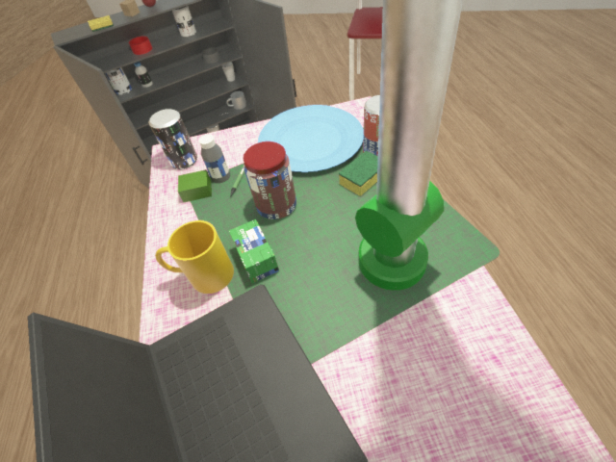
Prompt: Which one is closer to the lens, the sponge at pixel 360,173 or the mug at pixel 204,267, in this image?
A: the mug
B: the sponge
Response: A

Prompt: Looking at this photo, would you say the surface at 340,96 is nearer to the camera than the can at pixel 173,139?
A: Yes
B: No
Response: B

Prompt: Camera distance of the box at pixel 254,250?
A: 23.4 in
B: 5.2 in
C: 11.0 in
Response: A

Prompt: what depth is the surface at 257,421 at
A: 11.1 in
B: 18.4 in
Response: B

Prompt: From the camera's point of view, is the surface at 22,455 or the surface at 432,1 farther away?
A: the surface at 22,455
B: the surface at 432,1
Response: A

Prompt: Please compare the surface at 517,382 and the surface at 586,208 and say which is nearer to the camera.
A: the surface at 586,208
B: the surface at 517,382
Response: B

